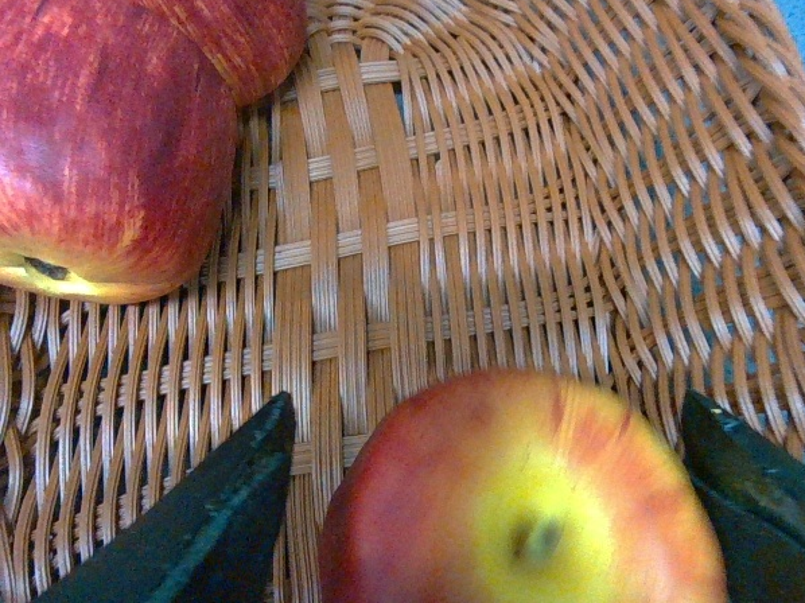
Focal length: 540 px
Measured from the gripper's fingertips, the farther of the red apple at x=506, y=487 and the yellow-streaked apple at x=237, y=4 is the yellow-streaked apple.
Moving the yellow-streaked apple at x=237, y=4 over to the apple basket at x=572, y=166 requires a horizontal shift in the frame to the right.
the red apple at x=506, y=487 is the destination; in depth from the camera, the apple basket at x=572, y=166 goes closer
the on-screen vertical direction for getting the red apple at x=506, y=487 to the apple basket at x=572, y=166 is up
